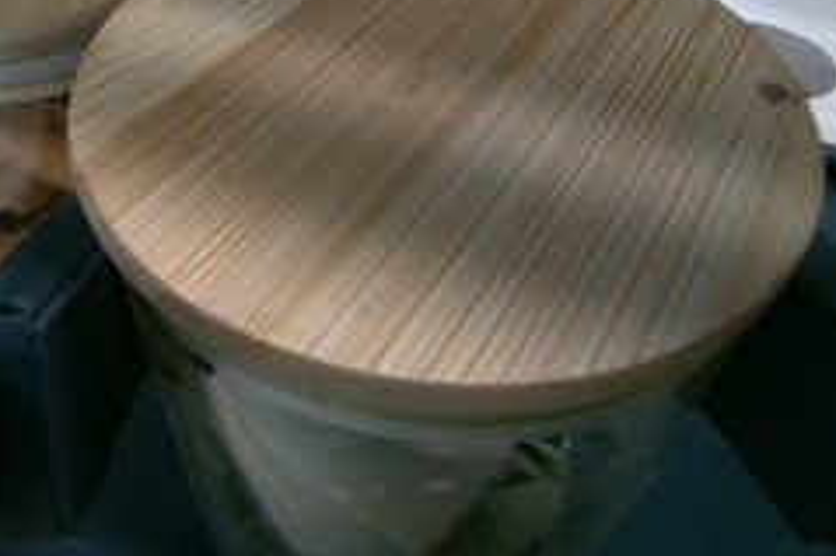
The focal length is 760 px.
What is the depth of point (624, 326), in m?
0.06
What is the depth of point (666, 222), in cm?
6.8
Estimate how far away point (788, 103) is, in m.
0.08
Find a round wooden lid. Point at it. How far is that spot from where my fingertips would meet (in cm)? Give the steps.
Where the fingertips would meet: at (401, 212), depth ≈ 11.2 cm
Round wooden lid: at (445, 152), depth ≈ 7.4 cm
Ahead = object depth - fingertip depth = 7.4 - 11.2 = -3.8 cm
Right of the fingertips ≈ 0.1 cm
Down from the fingertips ≈ -0.8 cm
Distance = √(ahead² + right² + down²) = √((-3.8)² + 0.1² + (-0.8)²) = 3.9 cm
